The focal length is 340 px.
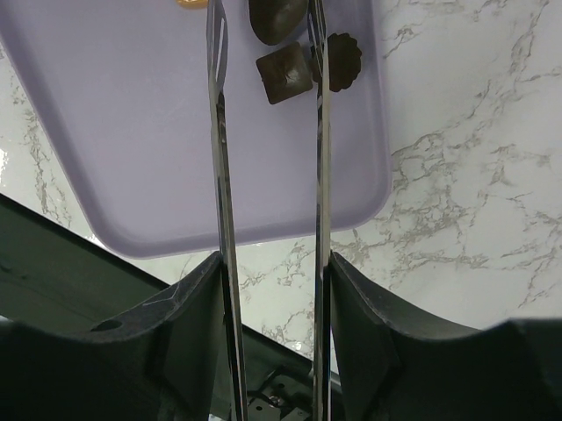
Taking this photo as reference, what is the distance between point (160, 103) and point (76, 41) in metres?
0.061

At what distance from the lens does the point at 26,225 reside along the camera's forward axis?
275 mm

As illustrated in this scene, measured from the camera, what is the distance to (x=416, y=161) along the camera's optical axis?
0.231 m

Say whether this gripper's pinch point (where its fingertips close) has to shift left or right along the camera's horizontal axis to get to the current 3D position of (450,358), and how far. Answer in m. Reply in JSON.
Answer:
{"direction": "right", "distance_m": 0.025}

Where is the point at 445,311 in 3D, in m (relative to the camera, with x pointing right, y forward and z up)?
(0.137, 0.281, -0.083)

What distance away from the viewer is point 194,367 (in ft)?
0.303

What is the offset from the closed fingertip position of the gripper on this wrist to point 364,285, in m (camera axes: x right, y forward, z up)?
(0.027, -0.046, -0.002)

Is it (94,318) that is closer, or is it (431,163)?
(431,163)

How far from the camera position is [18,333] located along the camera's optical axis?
0.036m

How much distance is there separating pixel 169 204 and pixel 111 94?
84 mm

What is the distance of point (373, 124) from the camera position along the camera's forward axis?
221 millimetres

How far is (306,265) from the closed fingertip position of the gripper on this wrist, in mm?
127

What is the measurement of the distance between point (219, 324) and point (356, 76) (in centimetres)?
15.1

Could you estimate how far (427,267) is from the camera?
0.869ft

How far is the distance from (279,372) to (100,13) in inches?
12.26

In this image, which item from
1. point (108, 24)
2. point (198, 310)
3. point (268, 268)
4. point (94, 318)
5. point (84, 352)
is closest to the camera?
point (84, 352)

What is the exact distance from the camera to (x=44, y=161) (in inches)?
9.93

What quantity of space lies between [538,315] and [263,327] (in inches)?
8.92

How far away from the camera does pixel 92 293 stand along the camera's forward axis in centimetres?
29.6

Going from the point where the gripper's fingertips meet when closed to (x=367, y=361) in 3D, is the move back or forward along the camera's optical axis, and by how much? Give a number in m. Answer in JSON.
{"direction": "back", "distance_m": 0.070}

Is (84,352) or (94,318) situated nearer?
(84,352)

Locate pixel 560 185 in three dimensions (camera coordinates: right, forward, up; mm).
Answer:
(191, 230, 17)

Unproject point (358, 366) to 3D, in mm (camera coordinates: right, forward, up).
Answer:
(20, 87, -40)

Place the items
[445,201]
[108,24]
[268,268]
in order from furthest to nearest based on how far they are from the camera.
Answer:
[268,268] → [445,201] → [108,24]

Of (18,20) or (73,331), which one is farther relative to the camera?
(73,331)

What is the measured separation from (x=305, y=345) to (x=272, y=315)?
0.044 m

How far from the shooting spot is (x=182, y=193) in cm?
25.2
